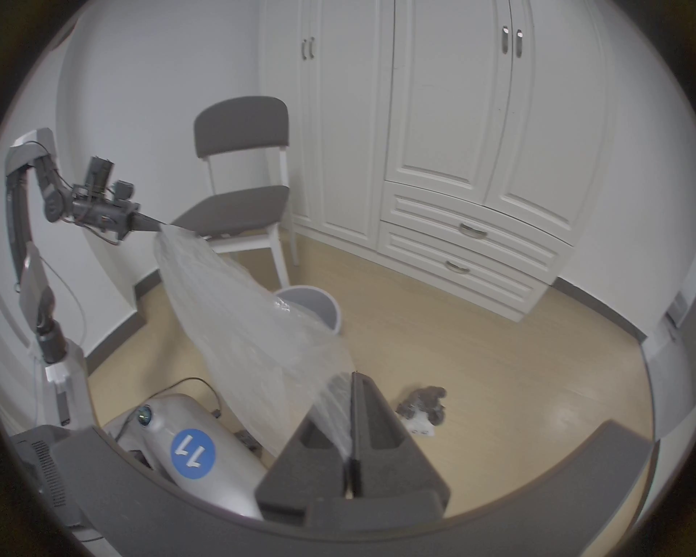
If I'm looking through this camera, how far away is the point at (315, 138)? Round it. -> 0.77 m or so.
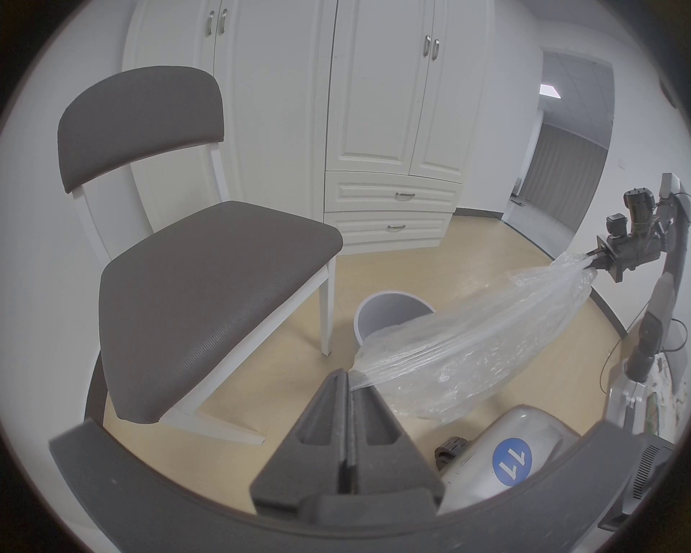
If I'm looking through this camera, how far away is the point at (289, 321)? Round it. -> 0.68 m or so.
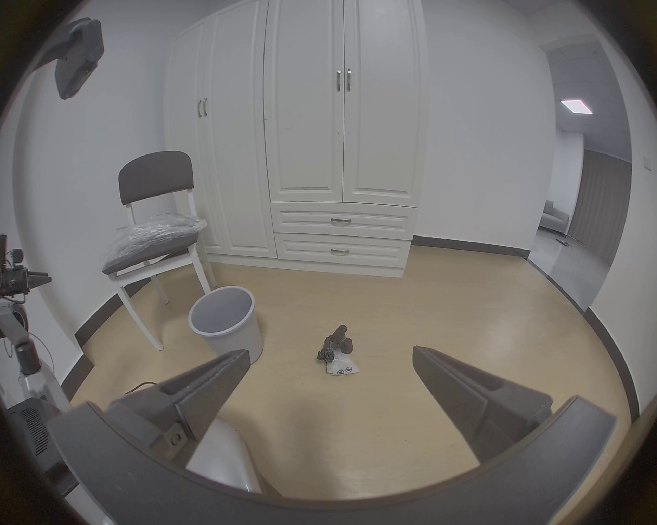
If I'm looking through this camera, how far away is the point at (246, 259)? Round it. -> 1.17 m or so.
